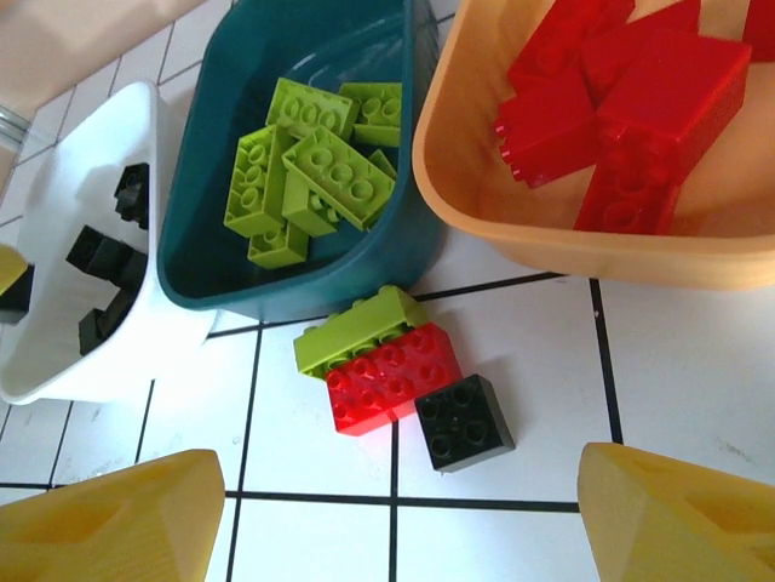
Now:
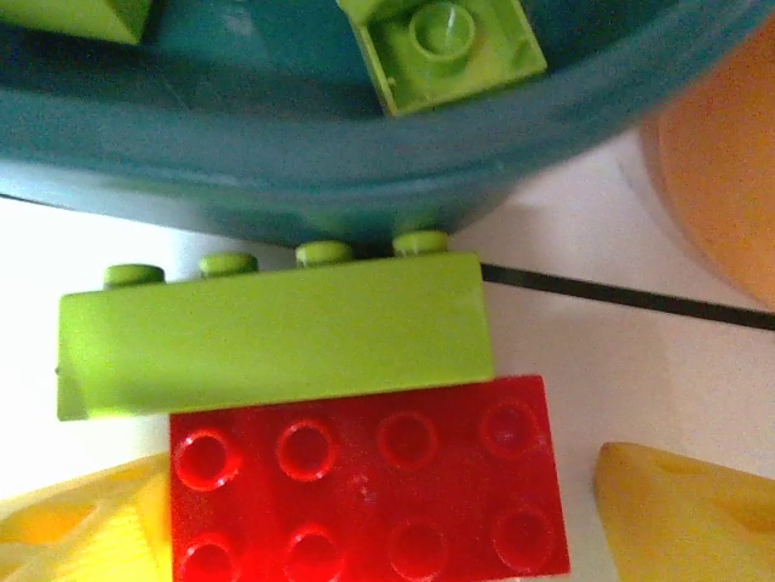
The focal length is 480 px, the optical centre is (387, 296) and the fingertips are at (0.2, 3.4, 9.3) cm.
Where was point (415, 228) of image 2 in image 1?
[384, 284]
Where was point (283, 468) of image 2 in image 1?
[356, 375]
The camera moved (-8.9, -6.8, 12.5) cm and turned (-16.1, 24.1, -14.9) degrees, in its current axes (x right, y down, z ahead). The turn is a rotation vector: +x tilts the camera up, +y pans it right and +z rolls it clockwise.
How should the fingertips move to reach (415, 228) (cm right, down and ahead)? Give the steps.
Match in image 1: (384, 284)
Lens distortion: small
Without the rotation = (384, 284) rotated by (16.1, -24.1, 14.9) degrees = (187, 106)
Shift in x = 187 - 415 = -228 px
Pixels from centre = 187 - 387 = -200 px
Depth = (focal length * move right - pixels from centre * move ahead) / shift = (480 * (-8.9) - (-200) * 12.5) / (-228) = (-4272 - (-2500)) / (-228) = -1772 / (-228) = 7.8 cm
Right of the camera = (x - centre x) * depth / focal length = (415 - 387) * 7.8 / 480 = 0.5 cm
Down from the camera = (y - centre y) * depth / focal length = (228 - 296) * 7.8 / 480 = -1.1 cm
Offset = (right, down, depth) - fingertips = (0.5, -1.1, 7.8) - (0.2, 3.4, 9.3) = (0.3, -4.5, -1.5) cm
Between the fingers? no
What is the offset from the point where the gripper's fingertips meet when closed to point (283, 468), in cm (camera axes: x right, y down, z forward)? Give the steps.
Match in image 1: (356, 375)
Lens distortion: small
Without the rotation = (356, 375) rotated by (16.1, -24.1, 14.9) degrees = (132, 199)
Shift in y = 199 - 468 = -269 px
Pixels from centre = 199 - 296 = -97 px
Depth = (focal length * move down - pixels from centre * move ahead) / shift = (480 * (-6.8) - (-97) * 12.5) / (-269) = (-3264 - (-1212.5)) / (-269) = -2051.5 / (-269) = 7.6 cm
Right of the camera = (x - centre x) * depth / focal length = (283 - 387) * 7.6 / 480 = -1.6 cm
Down from the camera = (y - centre y) * depth / focal length = (468 - 296) * 7.6 / 480 = 2.7 cm
Offset = (right, down, depth) - fingertips = (-1.6, 2.7, 7.6) - (0.2, 3.4, 9.3) = (-1.8, -0.7, -1.7) cm
Between the fingers? maybe
